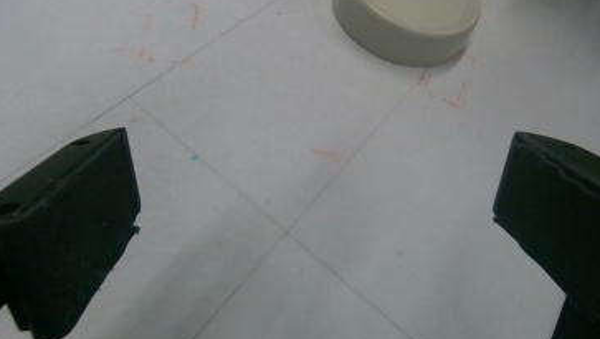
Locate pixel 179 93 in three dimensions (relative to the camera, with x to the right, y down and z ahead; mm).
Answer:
(-56, -35, 164)

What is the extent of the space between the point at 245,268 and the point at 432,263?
0.255ft

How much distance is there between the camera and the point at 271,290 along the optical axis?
0.436ft

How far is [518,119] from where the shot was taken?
200 mm

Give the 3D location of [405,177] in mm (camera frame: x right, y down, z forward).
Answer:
(49, 4, 168)

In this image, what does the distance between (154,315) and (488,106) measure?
193 mm

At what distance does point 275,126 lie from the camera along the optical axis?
0.544 ft

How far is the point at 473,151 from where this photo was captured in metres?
0.183

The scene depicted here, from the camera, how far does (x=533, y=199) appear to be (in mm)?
77

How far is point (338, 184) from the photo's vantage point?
0.159 m

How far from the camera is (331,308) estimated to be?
0.134 meters

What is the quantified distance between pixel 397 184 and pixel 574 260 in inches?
3.84

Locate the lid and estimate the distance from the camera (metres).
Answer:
(405, 15), 0.191 metres

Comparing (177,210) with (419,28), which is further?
(419,28)

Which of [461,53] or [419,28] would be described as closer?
[419,28]

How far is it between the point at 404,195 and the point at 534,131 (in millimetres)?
95

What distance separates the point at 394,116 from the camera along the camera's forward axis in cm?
18.3
